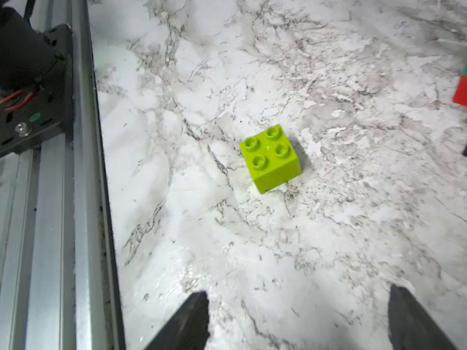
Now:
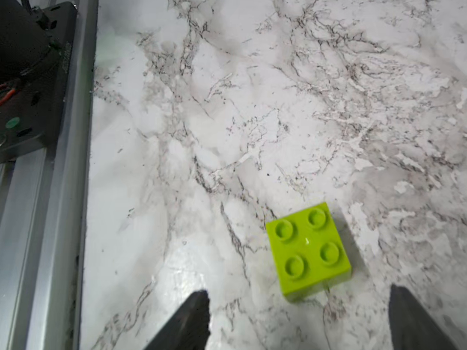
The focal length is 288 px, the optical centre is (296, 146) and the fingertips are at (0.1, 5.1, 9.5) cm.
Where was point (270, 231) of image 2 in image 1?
[242, 148]
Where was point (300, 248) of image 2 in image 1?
[262, 151]
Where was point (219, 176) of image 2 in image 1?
[204, 129]
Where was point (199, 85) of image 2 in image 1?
[182, 71]
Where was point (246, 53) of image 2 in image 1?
[218, 42]
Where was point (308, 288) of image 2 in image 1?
[272, 180]
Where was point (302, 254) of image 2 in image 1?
[264, 154]
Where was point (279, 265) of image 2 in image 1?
[249, 164]
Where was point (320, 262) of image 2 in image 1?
[276, 156]
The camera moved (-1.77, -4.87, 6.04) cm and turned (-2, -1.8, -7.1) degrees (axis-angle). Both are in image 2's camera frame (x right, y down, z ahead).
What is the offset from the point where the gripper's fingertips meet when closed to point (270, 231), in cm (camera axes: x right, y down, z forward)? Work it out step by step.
Match in image 1: (242, 148)
Lens distortion: small
Without the rotation = (242, 148) rotated by (2, 1.8, 7.1) degrees = (252, 132)
Parallax in y = 132 - 231 = -99 px
Pixels from centre = 132 - 146 = -14 px
Depth = (focal length · move down - pixels from centre · move ahead) / parallax = (288 · (-4.87) - (-14) · 6.04) / (-99) = (-1402.56 - (-84.56)) / (-99) = -1318 / (-99) = 13.3 cm
Right of the camera ≈ -1.2 cm
Down from the camera ≈ 3.7 cm
Offset = (right, down, depth) - fingertips = (-1.2, 3.7, 13.3) - (0.1, 5.1, 9.5) = (-1.3, -1.4, 3.8) cm
Is that point where the fingertips would close? no
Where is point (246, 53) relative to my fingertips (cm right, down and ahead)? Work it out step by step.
Match in image 1: (218, 42)
Lens distortion: small, but non-square pixels can throw off triangulation
Depth by eye ≈ 25.1 cm
Right of the camera ≈ -4.3 cm
Down from the camera ≈ -7.5 cm
Offset = (right, down, depth) - fingertips = (-4.3, -7.5, 25.1) - (0.1, 5.1, 9.5) = (-4.4, -12.6, 15.6) cm
Is that point where the fingertips would close? no
